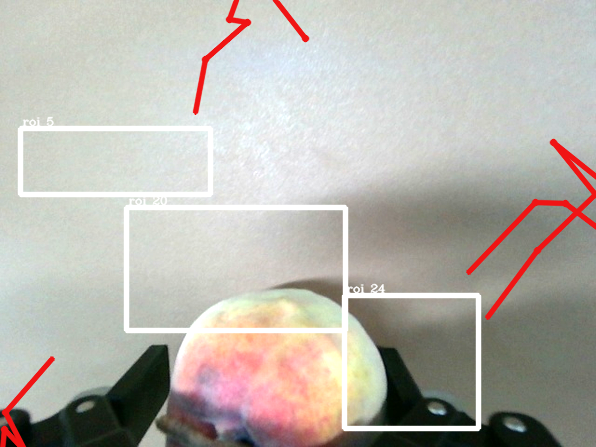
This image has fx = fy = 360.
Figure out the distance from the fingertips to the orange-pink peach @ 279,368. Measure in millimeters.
59
